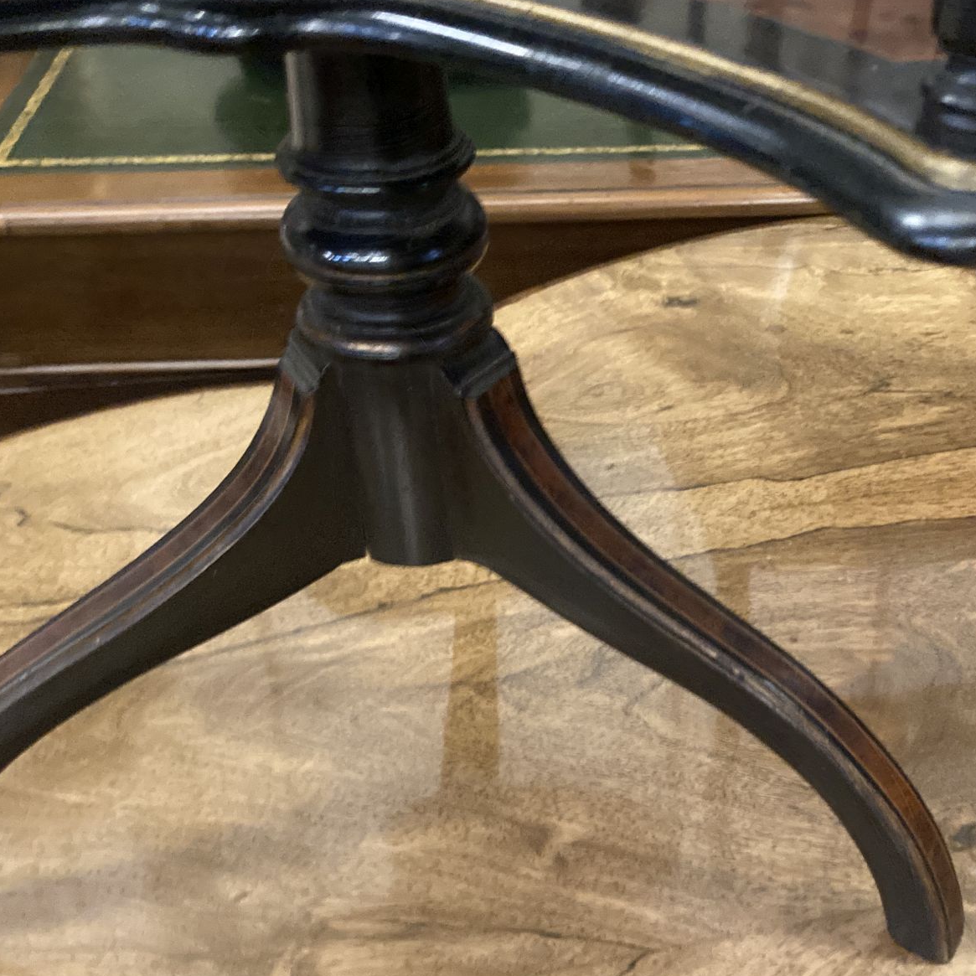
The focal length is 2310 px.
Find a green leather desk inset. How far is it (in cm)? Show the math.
Location: (251, 116)
Endpoints: (0, 111), (709, 151)
Size in pixels = √((709 − 0)² + (151 − 111)²) = 710 px
Real size ≈ 47.0 cm
Distance from the camera = focal length × real size ÷ size in pixels = 2310 × 47.0 ÷ 710 = 152.9 cm
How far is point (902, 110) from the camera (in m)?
0.830
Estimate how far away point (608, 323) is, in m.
1.344
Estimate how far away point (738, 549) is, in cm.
121.5
